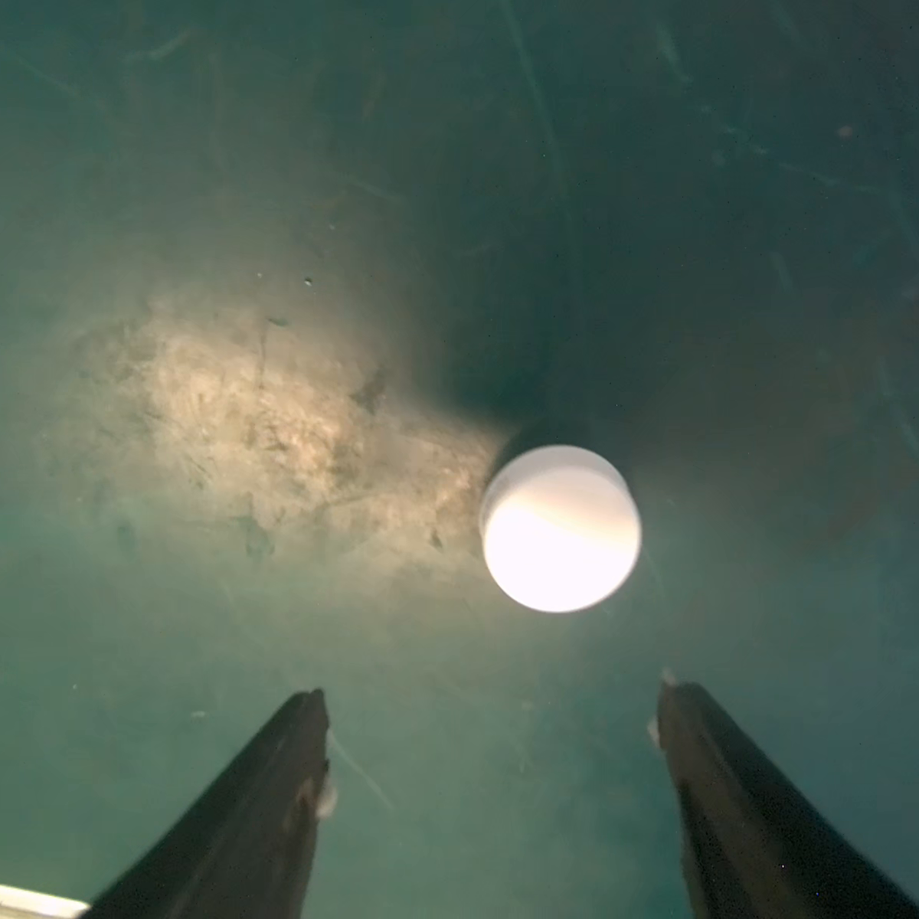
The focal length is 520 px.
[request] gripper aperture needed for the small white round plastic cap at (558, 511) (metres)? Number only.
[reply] 0.04
